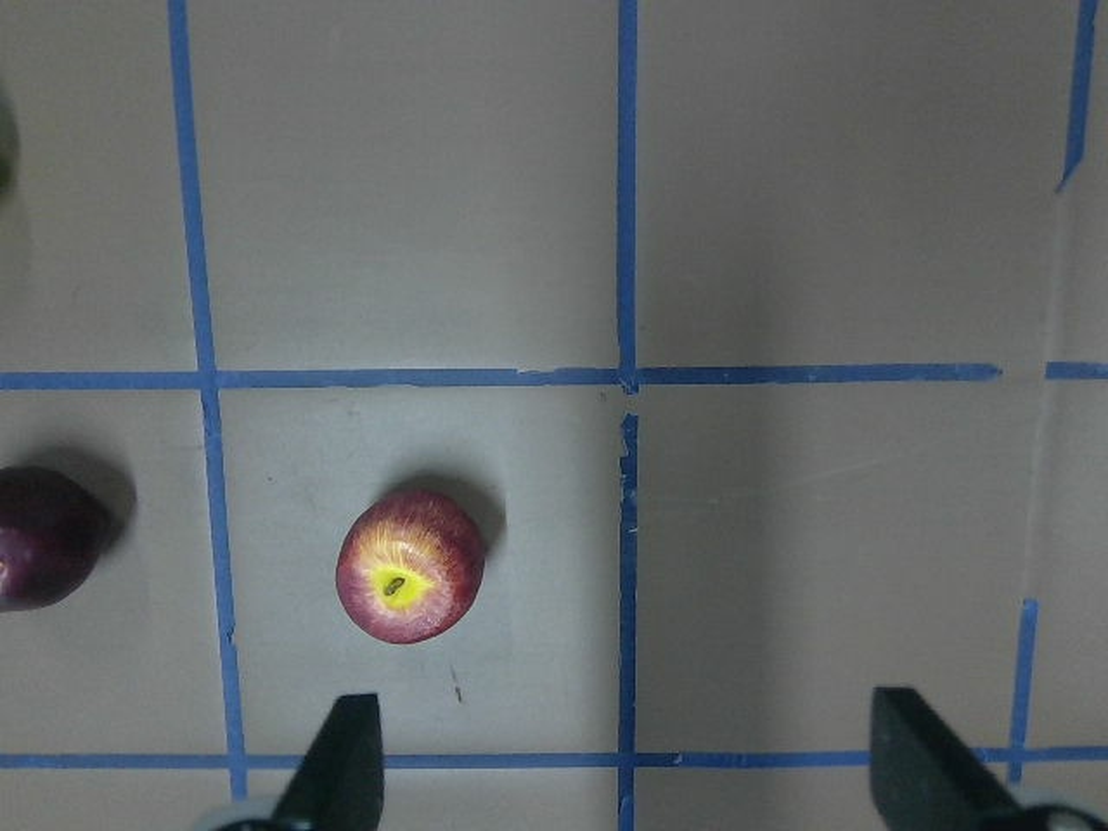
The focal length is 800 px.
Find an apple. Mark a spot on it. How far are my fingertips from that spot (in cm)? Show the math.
Where the fingertips would meet: pixel (620, 706), depth ≈ 16.0 cm
Apple: pixel (409, 570), depth ≈ 41.8 cm
Ahead = object depth - fingertip depth = 41.8 - 16.0 = 25.8 cm
Right of the fingertips ≈ -9.0 cm
Down from the fingertips ≈ 2.2 cm
Straight-line distance = √(ahead² + right² + down²) = √(25.8² + (-9.0)² + 2.2²) = 27.4 cm
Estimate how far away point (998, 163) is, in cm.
43.6
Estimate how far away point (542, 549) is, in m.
0.476
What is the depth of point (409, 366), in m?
0.457
